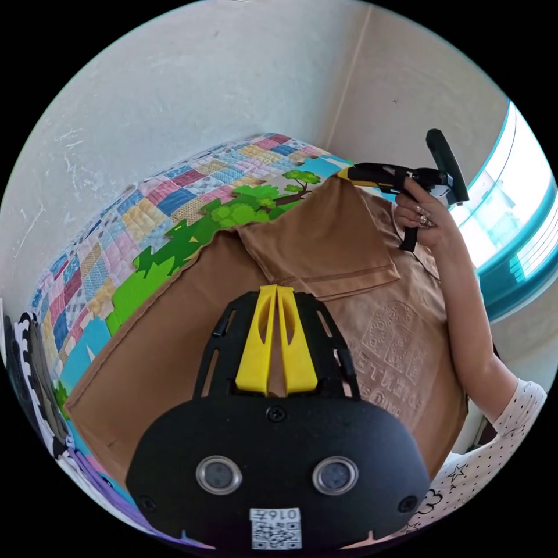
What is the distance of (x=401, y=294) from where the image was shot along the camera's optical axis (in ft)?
0.733

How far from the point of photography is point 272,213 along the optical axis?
26.5cm

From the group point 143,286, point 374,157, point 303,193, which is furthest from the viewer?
point 374,157

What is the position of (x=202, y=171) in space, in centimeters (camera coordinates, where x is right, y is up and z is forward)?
(-20.6, 29.8, 34.2)

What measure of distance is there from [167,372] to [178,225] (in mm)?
232

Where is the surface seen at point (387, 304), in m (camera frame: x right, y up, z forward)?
(0.163, -0.030, 0.216)

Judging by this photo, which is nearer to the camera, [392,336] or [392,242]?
[392,336]

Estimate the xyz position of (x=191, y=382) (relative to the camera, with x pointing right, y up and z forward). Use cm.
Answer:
(-9.8, -10.8, 14.6)

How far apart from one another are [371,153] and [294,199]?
1.203 metres

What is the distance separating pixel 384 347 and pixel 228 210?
329 mm

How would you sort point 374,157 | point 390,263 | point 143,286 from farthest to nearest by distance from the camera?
point 374,157 → point 390,263 → point 143,286

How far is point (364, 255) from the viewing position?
0.783 feet

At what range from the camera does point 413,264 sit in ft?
0.810

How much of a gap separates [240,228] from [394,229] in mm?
298

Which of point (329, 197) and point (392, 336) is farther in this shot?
point (329, 197)

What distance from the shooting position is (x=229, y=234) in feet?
0.737

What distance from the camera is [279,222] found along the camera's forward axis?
0.237 m

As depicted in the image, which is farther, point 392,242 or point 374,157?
point 374,157

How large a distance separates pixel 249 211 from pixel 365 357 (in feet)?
0.945

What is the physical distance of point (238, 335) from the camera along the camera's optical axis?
8.1 cm

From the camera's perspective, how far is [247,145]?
0.432m

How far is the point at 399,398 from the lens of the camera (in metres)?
0.158

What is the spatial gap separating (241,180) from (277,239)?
223 millimetres
